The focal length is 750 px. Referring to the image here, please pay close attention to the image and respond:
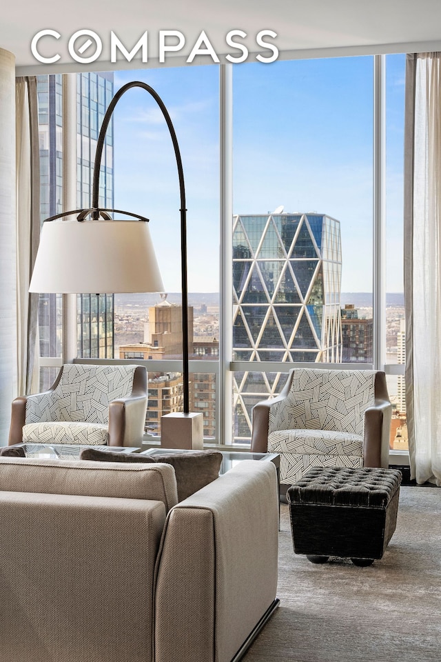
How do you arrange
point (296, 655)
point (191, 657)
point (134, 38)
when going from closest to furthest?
point (191, 657)
point (296, 655)
point (134, 38)

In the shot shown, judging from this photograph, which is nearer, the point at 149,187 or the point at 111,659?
the point at 111,659

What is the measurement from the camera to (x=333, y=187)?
5.62 m

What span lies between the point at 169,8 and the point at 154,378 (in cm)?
271

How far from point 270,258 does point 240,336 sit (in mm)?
643

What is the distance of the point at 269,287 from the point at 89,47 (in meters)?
2.19

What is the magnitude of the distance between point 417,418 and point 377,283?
1024 mm

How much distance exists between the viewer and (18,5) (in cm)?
468

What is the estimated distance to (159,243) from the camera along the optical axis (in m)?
5.95

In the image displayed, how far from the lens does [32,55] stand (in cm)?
564

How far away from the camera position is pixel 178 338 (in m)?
5.98

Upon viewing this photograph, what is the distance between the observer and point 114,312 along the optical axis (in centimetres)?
609

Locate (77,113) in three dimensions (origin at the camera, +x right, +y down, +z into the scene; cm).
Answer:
(-115, -175, 606)

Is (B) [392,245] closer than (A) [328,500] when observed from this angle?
No

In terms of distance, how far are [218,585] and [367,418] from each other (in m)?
2.49

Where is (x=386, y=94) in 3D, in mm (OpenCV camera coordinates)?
(1209, -1727, 5496)

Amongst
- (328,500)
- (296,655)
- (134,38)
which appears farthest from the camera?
(134,38)

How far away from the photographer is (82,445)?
188 inches

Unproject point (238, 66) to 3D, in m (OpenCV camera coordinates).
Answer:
(0.13, -2.01, 5.73)

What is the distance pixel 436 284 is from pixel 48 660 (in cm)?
388

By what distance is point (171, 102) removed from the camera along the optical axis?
232 inches

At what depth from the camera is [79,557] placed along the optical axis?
7.06 ft
